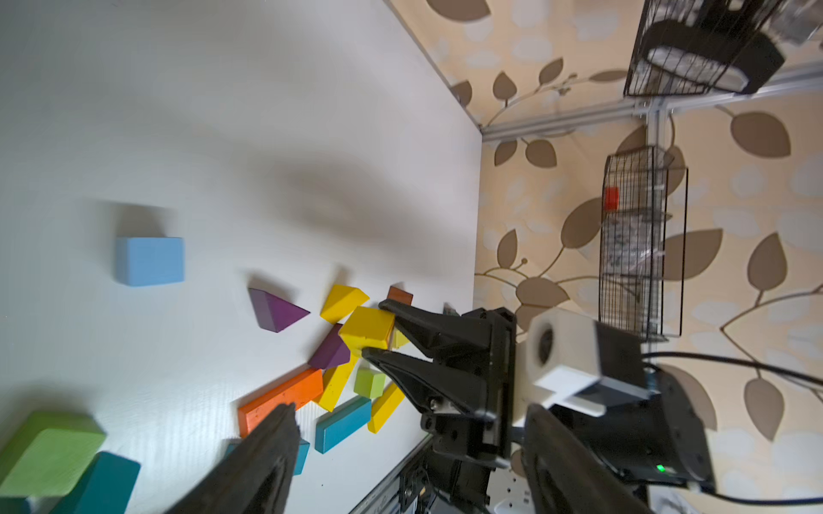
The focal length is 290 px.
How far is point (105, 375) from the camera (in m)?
0.192
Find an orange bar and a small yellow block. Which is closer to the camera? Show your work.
Orange bar: pixel (298, 389), depth ~ 30.9 cm
Small yellow block: pixel (367, 329), depth ~ 19.2 cm
Depths: 19.2 < 30.9
Answer: small yellow block
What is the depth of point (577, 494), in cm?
6.6
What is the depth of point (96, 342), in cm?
18.8
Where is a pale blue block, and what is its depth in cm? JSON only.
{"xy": [150, 258], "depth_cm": 18.7}
